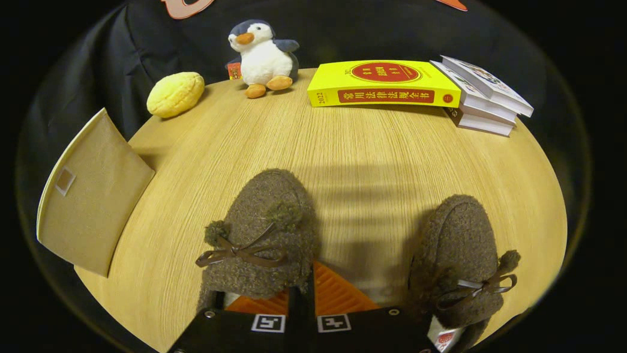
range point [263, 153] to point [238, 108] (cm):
18.9
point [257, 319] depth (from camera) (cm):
6.1
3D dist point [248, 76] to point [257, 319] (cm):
45.9
